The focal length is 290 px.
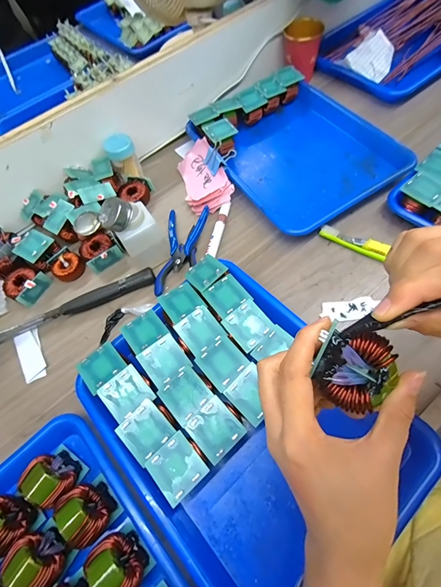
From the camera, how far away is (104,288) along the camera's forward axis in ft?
1.360

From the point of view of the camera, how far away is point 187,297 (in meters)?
0.360

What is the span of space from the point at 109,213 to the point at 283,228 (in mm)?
230

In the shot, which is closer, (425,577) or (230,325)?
(425,577)

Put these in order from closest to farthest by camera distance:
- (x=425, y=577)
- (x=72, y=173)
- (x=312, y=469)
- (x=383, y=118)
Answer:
(x=312, y=469) < (x=425, y=577) < (x=72, y=173) < (x=383, y=118)

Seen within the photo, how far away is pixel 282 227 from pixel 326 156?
0.653 feet

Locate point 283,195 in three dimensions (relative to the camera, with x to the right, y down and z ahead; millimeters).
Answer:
(101, -158, 471)

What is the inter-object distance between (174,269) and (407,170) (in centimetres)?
38.2

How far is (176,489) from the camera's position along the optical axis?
0.887ft

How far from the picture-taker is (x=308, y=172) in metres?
0.497

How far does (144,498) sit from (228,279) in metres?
0.245

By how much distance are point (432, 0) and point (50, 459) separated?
3.547ft

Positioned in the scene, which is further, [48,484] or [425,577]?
[48,484]

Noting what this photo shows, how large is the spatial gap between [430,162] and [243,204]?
10.57 inches

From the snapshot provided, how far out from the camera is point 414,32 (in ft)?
1.965

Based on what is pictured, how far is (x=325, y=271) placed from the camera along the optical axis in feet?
1.335

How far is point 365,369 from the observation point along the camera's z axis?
167mm

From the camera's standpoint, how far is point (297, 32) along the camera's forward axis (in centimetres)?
56.2

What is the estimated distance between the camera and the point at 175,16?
1.848 ft

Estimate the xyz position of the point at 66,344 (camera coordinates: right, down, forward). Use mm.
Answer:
(-210, 70, 401)

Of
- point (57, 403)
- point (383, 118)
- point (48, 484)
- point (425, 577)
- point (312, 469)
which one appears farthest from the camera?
point (383, 118)

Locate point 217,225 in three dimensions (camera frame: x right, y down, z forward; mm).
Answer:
(-5, -104, 446)

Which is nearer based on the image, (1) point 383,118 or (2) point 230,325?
(2) point 230,325
